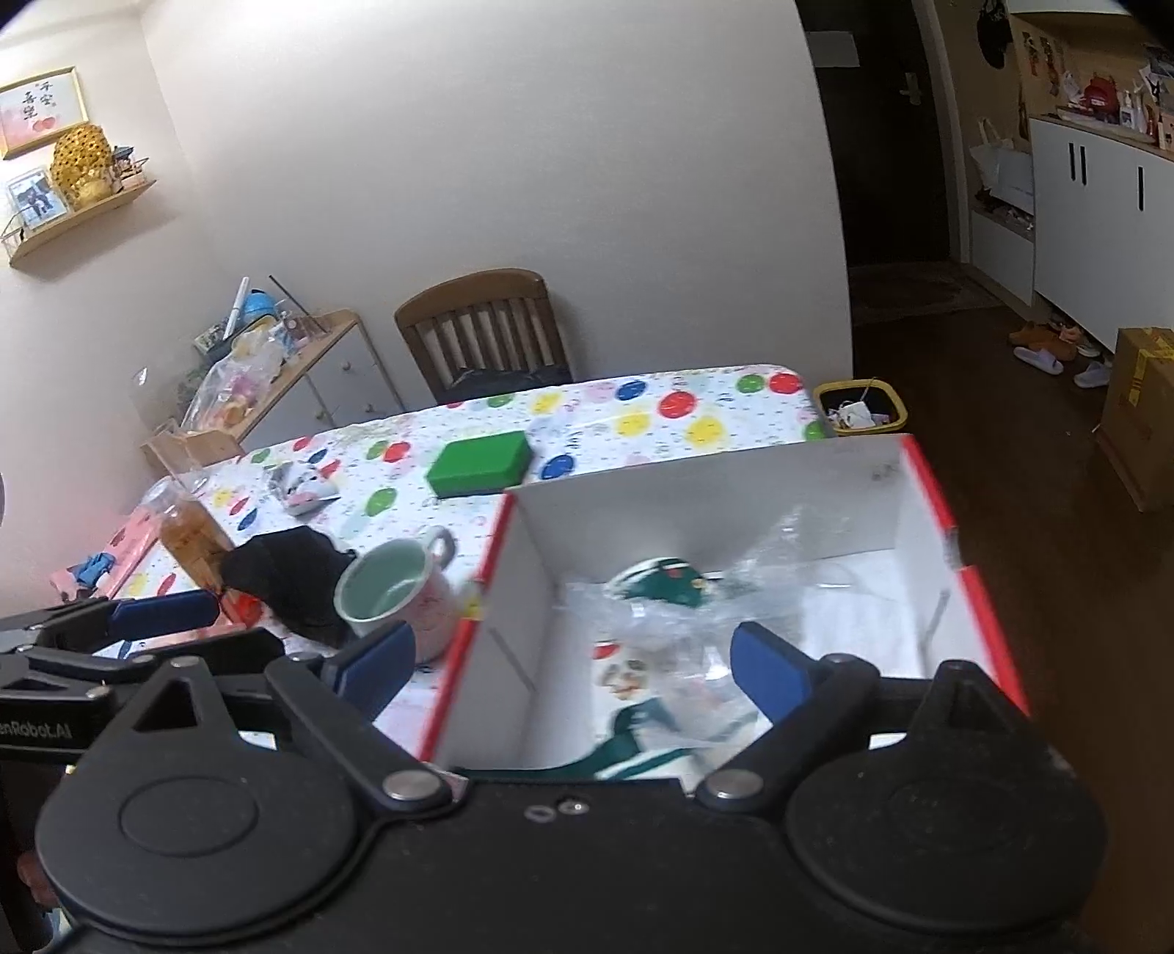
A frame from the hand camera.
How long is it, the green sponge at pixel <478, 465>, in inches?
I'd say 4.5 in.
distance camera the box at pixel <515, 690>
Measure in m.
Close to 0.322 m.
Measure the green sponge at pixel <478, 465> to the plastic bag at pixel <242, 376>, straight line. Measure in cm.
About 78.6 cm apart.
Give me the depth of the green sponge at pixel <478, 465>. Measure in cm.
It's roughly 54.4 cm from the lens.
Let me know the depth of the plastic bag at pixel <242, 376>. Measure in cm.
I'd estimate 98.5 cm.
